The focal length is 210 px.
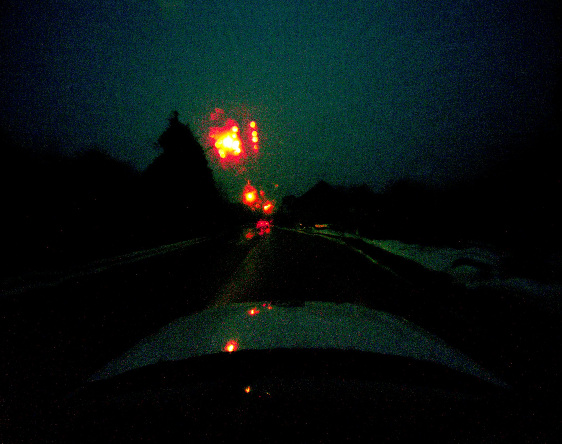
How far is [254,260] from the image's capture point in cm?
858

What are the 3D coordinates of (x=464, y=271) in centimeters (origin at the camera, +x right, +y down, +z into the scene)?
(468, 130, 549)

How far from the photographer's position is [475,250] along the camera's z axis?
390 inches

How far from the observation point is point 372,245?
12.7 m

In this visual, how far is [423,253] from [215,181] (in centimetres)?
1888

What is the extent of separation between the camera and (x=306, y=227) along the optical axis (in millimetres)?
38831

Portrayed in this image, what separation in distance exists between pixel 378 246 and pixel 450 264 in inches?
198

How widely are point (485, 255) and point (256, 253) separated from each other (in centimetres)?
955

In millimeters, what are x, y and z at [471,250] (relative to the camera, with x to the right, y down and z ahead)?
(8619, 1362, 9725)

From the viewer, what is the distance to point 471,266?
6308 mm

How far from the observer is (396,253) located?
361 inches

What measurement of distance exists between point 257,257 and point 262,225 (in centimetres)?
3954

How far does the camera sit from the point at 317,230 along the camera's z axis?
97.1ft

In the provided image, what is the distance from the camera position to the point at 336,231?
27.6 metres

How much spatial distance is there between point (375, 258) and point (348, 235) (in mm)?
12282

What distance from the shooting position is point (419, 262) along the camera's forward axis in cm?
719

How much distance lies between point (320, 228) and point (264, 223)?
1744cm

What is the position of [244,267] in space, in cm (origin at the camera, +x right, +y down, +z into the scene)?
(-137, 157, 713)
